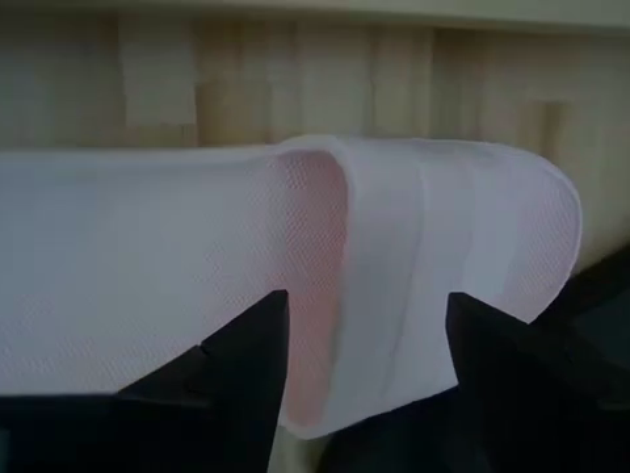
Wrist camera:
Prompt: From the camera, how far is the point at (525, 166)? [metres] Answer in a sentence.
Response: Measured from the camera, the point at (525, 166) is 0.16 metres away.

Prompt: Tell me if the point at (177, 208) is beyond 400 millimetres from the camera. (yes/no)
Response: no

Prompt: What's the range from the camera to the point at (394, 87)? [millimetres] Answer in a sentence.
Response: The z-distance from the camera to the point at (394, 87) is 168 millimetres.

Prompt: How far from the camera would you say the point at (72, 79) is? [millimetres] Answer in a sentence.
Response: The point at (72, 79) is at a depth of 141 millimetres.

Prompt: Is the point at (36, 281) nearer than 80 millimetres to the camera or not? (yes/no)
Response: no

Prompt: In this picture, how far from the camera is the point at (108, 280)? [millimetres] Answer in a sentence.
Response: From the lens, the point at (108, 280) is about 149 millimetres away.

